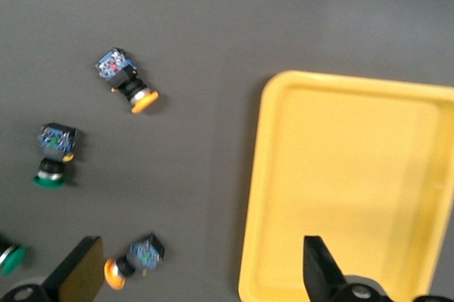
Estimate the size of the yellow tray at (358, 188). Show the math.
Physical size ≈ 27.2 cm
Edges: (249, 187), (451, 211)
Size in the image = √((451 − 249)² + (211 − 187)²) = 203 px
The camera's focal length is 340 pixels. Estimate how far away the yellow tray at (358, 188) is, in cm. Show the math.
Depth = focal length × physical size ÷ size in the image = 340 × 27.2 ÷ 203 = 45.6 cm
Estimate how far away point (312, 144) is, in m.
0.453
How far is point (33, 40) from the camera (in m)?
0.421
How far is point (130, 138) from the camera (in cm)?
44.9
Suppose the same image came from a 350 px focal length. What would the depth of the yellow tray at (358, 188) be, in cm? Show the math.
Depth = focal length × physical size ÷ size in the image = 350 × 27.2 ÷ 203 = 46.9 cm
